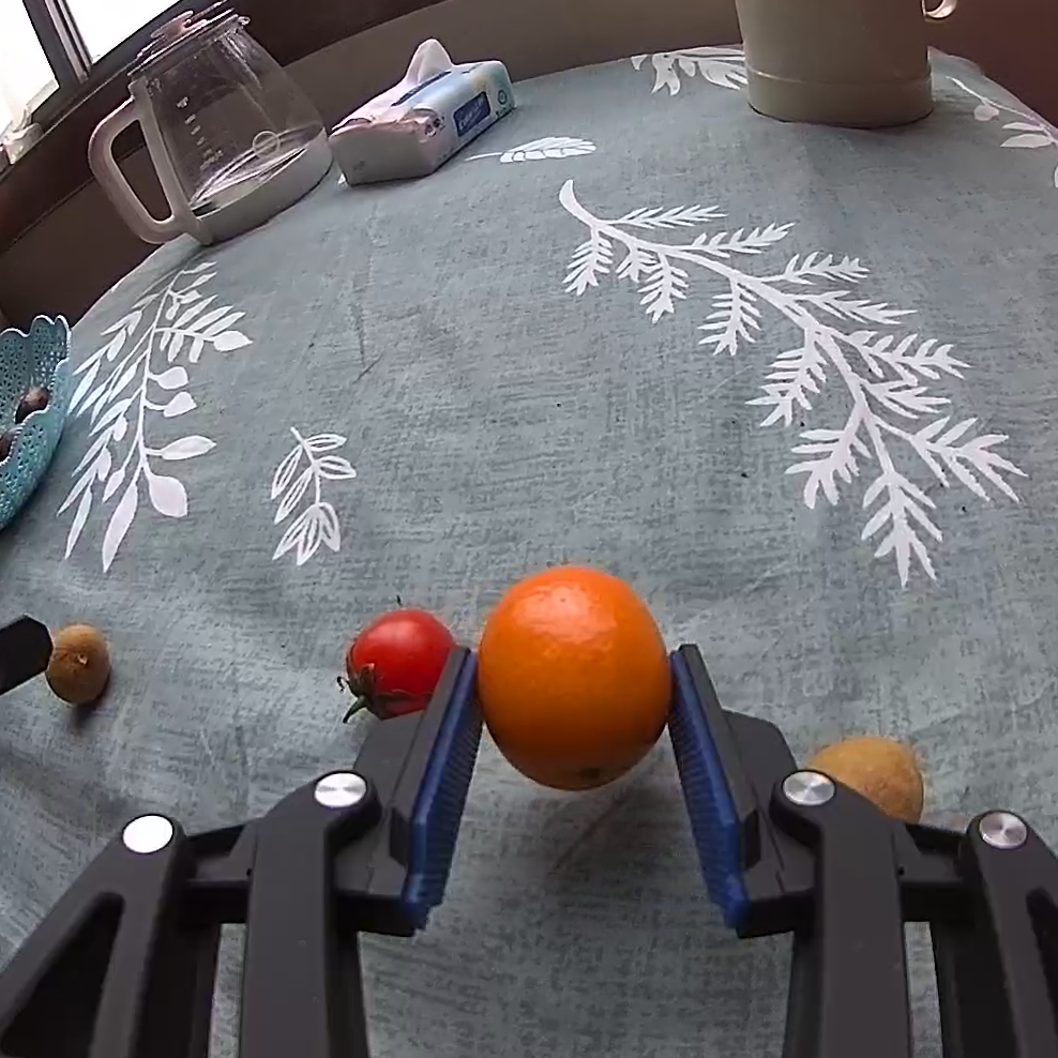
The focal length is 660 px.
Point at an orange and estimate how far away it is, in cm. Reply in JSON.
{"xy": [571, 651], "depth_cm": 10.4}
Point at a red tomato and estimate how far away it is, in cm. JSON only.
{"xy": [398, 656], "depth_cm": 14.5}
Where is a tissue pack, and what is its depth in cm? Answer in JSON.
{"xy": [417, 124], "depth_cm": 38.9}
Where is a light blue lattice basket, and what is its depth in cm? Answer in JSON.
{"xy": [42, 366], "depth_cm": 35.5}
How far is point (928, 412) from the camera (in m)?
0.173
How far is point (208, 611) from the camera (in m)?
0.199
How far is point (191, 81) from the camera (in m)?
0.394
